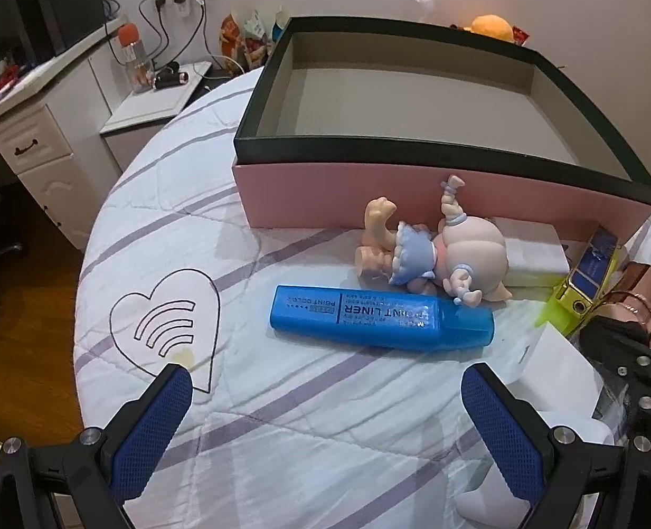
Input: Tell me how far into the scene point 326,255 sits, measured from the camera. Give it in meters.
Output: 0.173 metres
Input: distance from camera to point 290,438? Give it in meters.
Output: 0.121 metres
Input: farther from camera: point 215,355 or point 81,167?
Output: point 81,167
